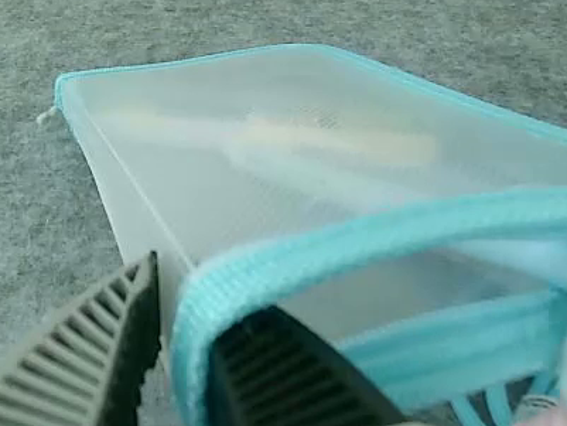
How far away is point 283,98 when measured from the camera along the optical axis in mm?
249

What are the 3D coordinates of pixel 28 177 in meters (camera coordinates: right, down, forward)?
(-0.097, -0.013, 0.236)

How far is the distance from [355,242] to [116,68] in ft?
0.644

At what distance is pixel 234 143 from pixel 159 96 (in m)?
0.046

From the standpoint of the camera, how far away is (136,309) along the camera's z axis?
0.111 metres

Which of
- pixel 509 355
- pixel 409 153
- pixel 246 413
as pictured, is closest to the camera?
pixel 246 413

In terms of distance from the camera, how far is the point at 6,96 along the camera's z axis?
10.27 inches

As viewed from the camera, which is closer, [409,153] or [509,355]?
[509,355]

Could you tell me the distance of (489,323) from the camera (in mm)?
142

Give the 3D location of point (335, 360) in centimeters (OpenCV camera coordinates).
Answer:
(0.8, 2.2, 9.9)

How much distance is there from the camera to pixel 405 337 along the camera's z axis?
0.134 m

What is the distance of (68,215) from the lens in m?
0.227

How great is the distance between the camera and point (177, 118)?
0.234m

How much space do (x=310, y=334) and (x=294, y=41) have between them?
0.219 metres

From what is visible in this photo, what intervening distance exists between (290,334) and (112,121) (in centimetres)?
15.3

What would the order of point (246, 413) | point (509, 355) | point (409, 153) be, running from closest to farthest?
1. point (246, 413)
2. point (509, 355)
3. point (409, 153)

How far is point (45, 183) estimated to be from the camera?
0.235 metres

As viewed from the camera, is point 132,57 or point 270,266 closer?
point 270,266

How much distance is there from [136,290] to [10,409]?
1.38 inches

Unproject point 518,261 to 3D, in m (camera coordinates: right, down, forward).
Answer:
(0.050, 0.010, 0.142)

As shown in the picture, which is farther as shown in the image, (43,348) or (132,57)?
(132,57)

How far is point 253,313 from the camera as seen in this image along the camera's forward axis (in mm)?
110
